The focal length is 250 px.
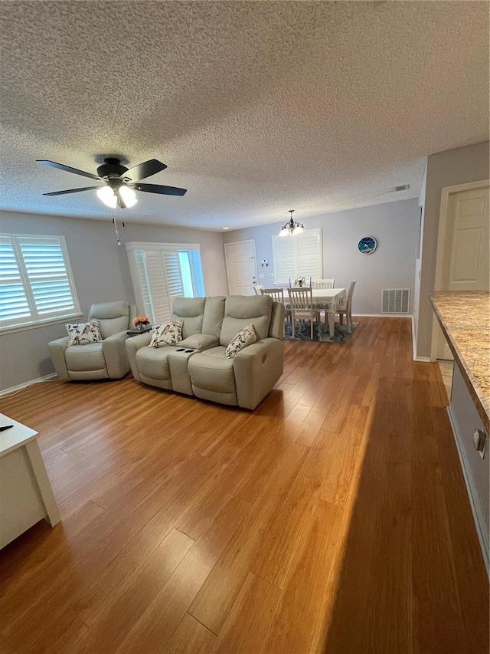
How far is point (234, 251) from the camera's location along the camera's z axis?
7402 millimetres

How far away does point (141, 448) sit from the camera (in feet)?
6.98

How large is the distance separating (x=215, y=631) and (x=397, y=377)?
2742 millimetres

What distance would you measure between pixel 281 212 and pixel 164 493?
5201 mm

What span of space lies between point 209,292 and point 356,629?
6.60 m

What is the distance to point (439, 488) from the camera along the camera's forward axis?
1536 millimetres

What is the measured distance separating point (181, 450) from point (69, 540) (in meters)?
0.82

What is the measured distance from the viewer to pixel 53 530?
4.87 feet

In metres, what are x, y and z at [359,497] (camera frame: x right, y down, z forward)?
(0.69, 1.02, 1.53)

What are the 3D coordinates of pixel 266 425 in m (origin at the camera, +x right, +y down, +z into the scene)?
(0.19, 0.89, 2.28)

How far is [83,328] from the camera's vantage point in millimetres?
3736

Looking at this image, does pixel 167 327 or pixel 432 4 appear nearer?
pixel 432 4

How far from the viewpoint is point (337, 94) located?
5.40 feet

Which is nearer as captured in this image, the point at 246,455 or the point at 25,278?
the point at 246,455

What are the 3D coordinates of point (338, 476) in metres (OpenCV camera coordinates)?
(0.62, 0.99, 1.69)

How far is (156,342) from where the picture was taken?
320 centimetres

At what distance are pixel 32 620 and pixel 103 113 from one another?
2676 mm

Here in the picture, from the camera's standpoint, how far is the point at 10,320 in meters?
3.47

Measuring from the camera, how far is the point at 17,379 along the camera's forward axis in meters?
3.52

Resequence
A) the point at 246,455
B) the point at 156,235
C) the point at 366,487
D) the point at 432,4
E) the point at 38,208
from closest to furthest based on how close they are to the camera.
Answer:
the point at 432,4, the point at 366,487, the point at 246,455, the point at 38,208, the point at 156,235

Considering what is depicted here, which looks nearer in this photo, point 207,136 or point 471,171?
point 207,136

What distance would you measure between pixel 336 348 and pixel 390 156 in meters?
2.54

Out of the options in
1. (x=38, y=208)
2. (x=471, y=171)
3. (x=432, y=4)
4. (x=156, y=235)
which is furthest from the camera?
(x=156, y=235)
